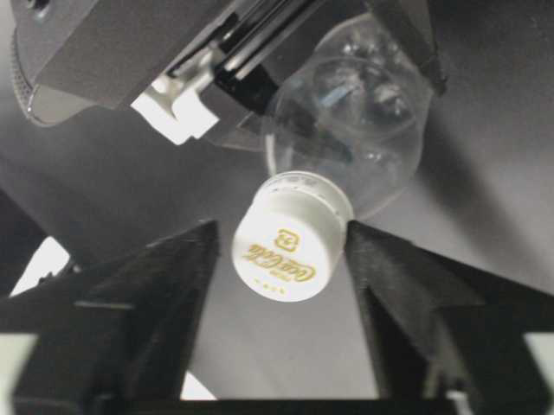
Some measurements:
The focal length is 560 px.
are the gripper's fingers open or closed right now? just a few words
open, with a gap between
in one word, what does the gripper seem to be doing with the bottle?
grasping
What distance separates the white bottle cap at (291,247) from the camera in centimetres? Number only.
15.2
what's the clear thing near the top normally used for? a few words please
holding a drink
